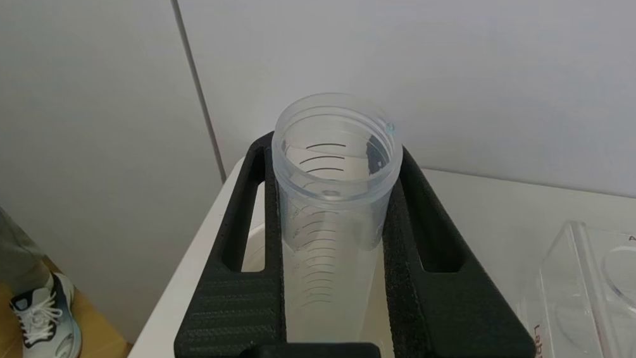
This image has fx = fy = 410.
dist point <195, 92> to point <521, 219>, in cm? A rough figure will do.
25 cm.
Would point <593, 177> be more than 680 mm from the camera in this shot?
No.
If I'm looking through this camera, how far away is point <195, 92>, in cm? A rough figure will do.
32 cm.
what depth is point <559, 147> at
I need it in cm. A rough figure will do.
27 cm.
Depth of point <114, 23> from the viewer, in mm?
288 mm.
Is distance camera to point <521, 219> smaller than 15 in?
Yes.
